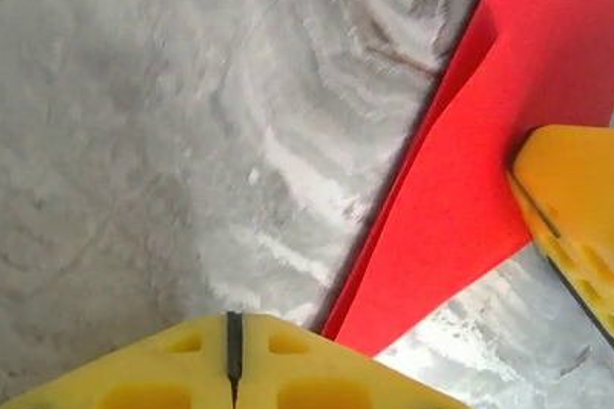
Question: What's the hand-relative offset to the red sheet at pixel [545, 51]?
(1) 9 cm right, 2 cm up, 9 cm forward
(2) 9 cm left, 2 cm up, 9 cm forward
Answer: 1

